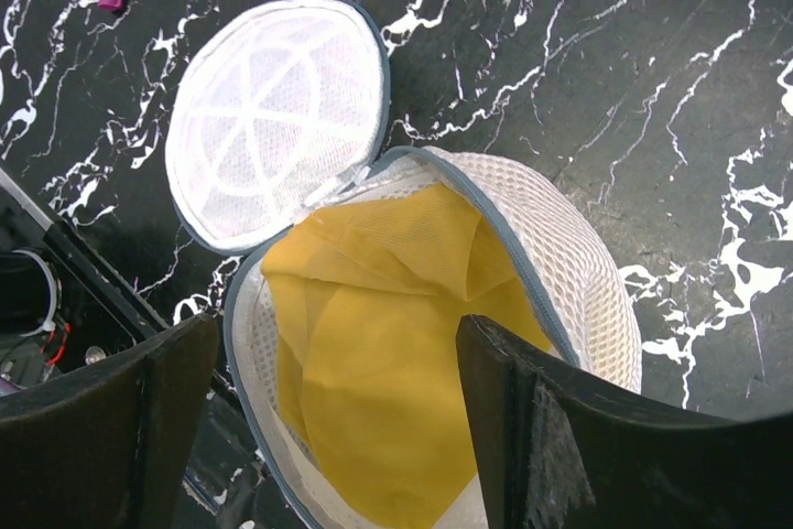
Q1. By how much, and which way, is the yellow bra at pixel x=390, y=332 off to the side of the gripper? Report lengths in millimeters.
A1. right: 19

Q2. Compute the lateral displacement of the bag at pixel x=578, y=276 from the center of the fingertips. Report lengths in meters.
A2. right: 0.075

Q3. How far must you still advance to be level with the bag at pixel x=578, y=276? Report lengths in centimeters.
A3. 0.9

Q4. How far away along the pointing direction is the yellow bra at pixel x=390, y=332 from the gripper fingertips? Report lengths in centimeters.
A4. 1.5

